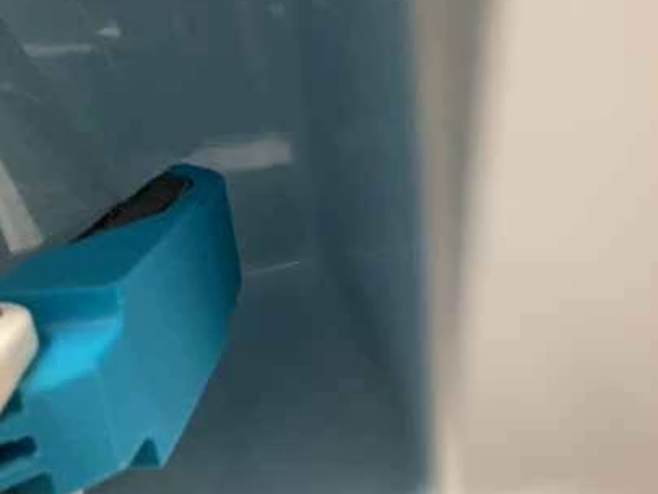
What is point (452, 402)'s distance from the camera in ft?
0.39

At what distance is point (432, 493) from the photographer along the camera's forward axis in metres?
0.13

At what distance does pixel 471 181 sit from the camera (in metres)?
0.10

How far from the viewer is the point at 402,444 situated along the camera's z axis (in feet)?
0.45

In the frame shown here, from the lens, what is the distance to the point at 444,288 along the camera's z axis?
0.380 feet

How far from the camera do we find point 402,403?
141 millimetres
